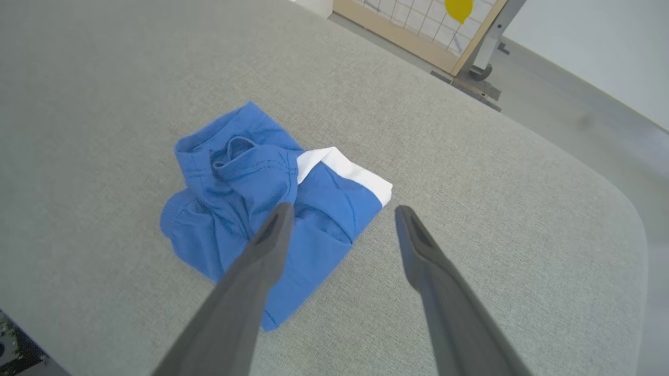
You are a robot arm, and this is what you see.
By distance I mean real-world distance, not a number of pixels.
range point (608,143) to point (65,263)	52 in.
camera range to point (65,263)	9 in.
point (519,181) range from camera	12 in.
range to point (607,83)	29 in.
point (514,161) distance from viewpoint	12 in.
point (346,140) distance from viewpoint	11 in.
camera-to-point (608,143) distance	32 in.
